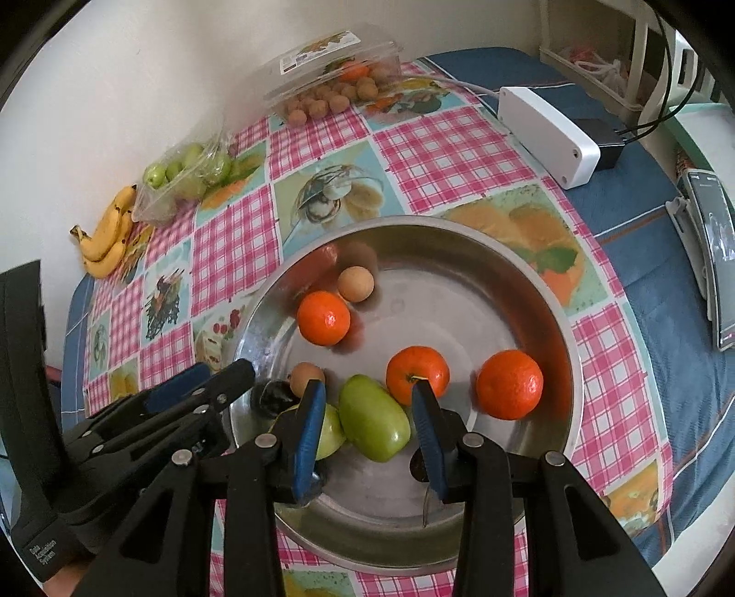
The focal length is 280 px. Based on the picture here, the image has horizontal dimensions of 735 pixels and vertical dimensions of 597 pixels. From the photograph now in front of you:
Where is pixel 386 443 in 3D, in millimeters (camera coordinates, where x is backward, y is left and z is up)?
(-144, -11, -71)

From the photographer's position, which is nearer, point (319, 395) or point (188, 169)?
point (319, 395)

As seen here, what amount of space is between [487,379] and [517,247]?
105mm

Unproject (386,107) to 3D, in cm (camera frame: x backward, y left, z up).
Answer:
(-26.7, -2.4, 24.7)

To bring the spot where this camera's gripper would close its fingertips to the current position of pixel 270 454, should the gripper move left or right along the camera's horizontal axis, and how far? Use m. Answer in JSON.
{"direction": "left", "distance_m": 0.029}

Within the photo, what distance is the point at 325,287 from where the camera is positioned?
0.690 ft

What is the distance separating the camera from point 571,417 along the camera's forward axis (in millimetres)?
115

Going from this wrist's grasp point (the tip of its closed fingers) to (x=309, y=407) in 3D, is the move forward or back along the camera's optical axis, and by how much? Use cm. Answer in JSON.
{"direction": "back", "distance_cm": 3.1}

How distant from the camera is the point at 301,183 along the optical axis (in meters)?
0.264

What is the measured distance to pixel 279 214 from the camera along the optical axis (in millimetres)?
261

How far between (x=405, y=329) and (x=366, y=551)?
0.502 ft

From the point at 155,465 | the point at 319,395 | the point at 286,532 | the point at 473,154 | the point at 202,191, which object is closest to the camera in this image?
the point at 155,465

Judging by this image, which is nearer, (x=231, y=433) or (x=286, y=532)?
(x=286, y=532)

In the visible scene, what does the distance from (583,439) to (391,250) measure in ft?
0.622

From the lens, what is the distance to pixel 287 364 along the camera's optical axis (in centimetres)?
20.8

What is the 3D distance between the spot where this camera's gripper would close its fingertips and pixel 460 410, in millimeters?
73

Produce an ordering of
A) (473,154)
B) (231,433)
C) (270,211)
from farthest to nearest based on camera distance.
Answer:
(270,211) → (473,154) → (231,433)

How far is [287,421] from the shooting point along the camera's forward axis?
0.091m

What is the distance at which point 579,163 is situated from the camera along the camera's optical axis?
0.491 feet

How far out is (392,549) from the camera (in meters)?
0.131

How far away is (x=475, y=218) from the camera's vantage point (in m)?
0.199

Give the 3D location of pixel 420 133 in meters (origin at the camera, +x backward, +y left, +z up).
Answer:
(-0.240, -0.055, 0.185)

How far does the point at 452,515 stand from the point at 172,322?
1.085 feet

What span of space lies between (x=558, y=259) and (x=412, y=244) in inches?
4.41

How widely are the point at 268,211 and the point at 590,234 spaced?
0.990ft

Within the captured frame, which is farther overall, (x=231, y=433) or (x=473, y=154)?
(x=473, y=154)

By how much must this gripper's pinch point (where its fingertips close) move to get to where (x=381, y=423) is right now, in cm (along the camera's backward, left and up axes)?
(-1.7, -0.7, -2.2)
